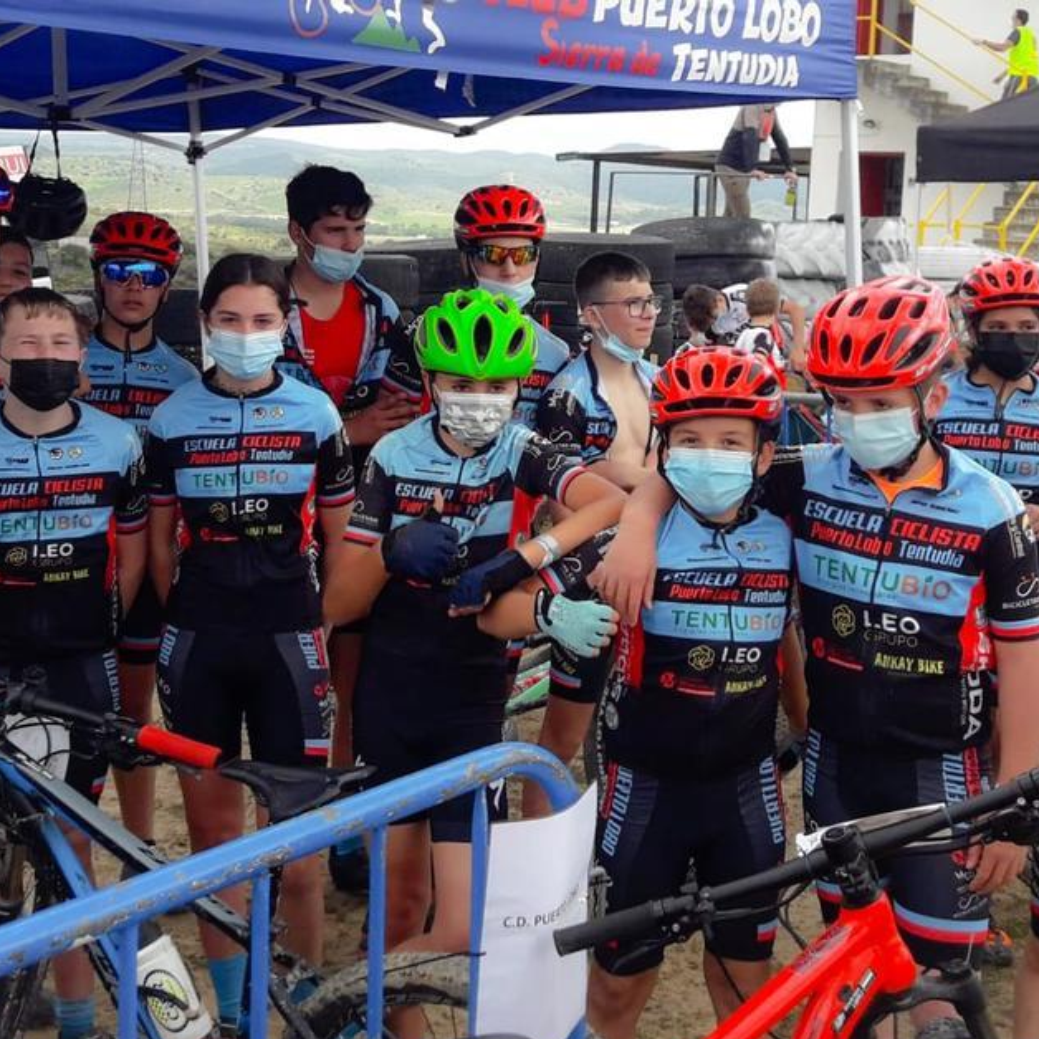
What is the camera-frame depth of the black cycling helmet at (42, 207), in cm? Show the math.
Edges: (8, 212), (87, 212)
Real size parallel to the image plane ≈ 32.4 cm
Size in pixels = 87 − 8 = 79 px
Focal length ≈ 1440 px
Distance = focal length × real size ÷ size in pixels = 1440 × 32.4 ÷ 79 = 590.6 cm
